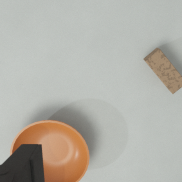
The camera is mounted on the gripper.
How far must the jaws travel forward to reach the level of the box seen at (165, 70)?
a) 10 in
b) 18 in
a)
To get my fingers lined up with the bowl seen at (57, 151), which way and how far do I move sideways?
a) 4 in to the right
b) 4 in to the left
b)
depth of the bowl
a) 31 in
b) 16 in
b)
